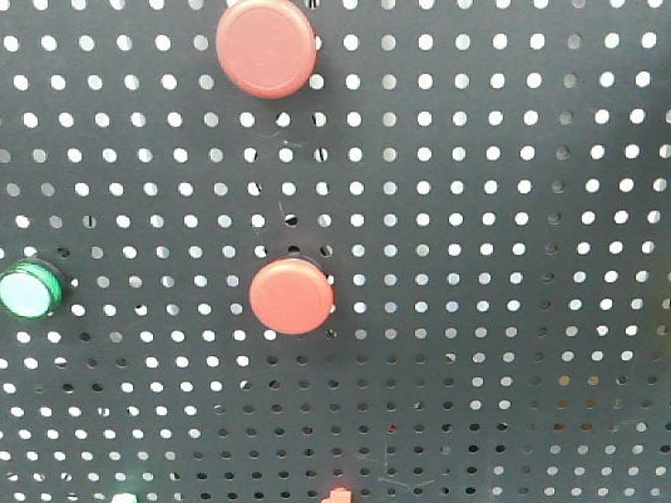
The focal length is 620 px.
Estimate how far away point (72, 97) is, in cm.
26.9
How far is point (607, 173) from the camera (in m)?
0.29
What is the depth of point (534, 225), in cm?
29.7
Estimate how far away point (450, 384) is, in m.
0.34
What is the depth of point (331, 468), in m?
0.36
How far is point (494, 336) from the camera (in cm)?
32.3
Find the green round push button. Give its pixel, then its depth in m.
(25, 290), 0.294 m
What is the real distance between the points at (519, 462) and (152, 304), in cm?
22.4
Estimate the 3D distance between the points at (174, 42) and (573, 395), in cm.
26.5
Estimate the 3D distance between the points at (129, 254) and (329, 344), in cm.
10.8
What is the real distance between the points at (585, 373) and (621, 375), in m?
0.02
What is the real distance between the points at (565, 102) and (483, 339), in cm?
12.3
